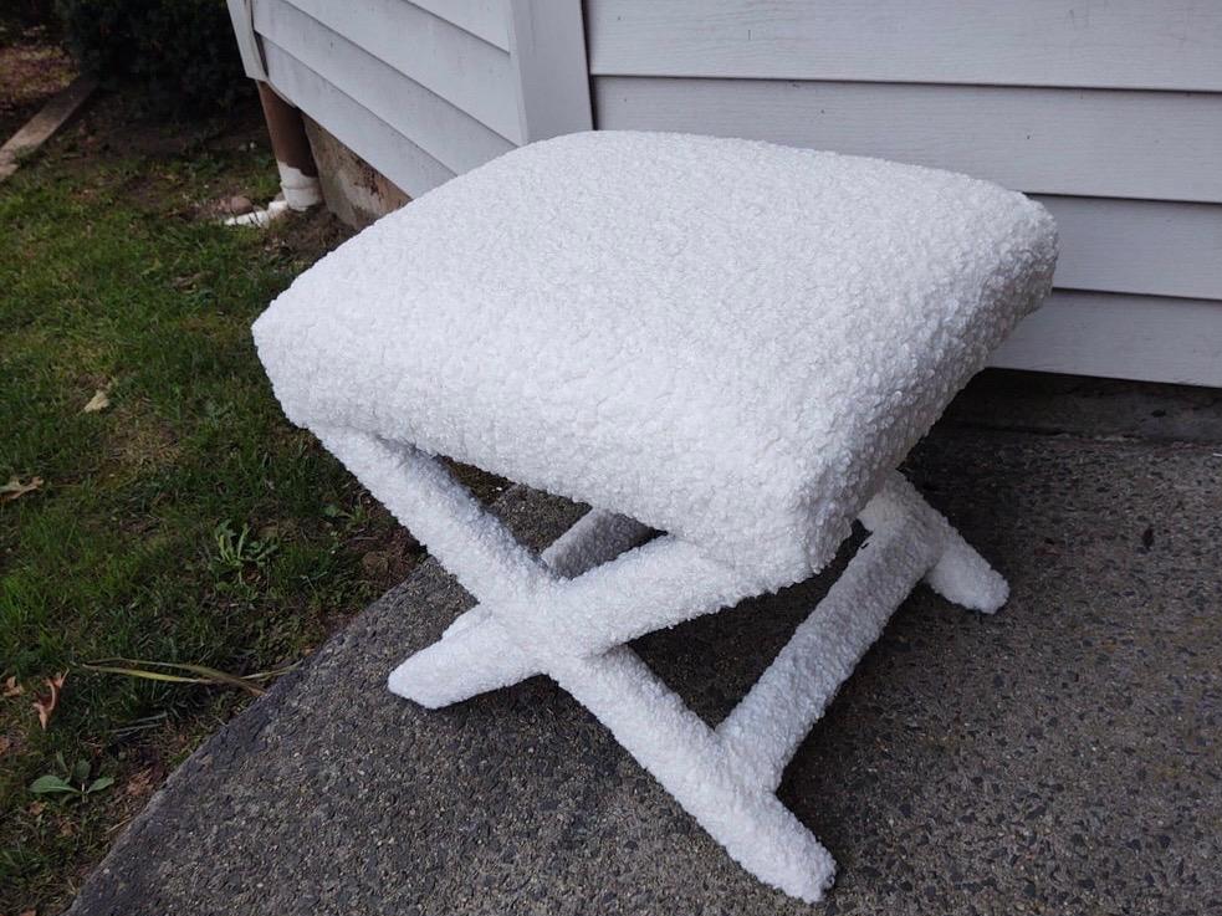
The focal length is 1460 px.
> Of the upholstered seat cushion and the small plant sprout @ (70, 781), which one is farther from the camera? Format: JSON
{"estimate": "small plant sprout"}
